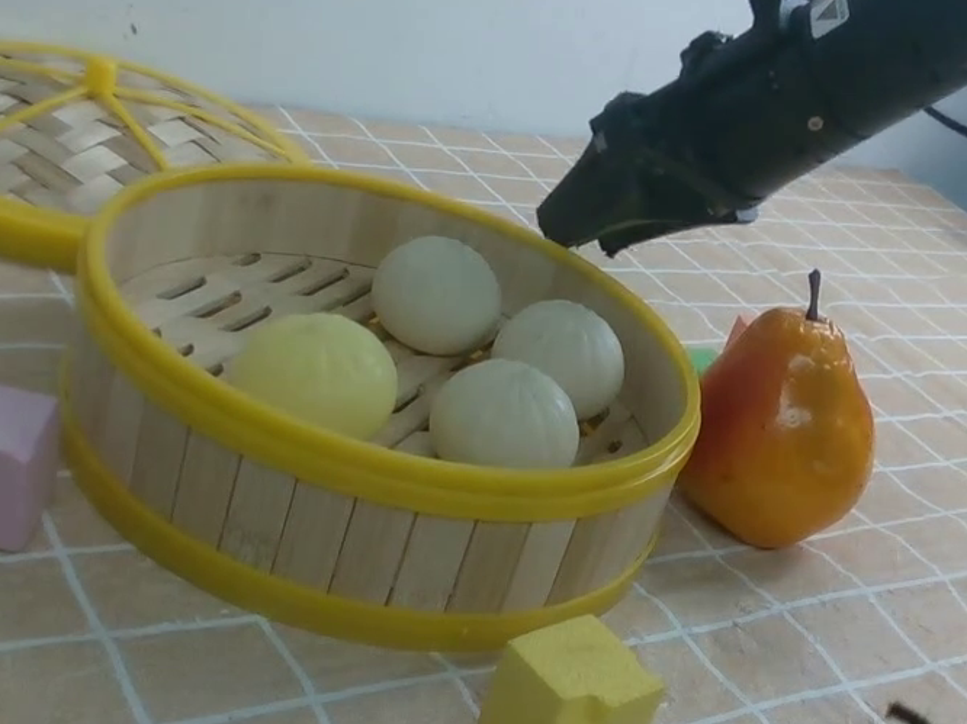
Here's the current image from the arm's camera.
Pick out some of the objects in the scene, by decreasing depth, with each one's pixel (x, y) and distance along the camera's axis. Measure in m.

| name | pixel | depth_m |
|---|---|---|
| white ball | [436, 295] | 0.497 |
| white ball | [566, 341] | 0.478 |
| white ball | [508, 414] | 0.430 |
| round bamboo steamer basket | [382, 541] | 0.383 |

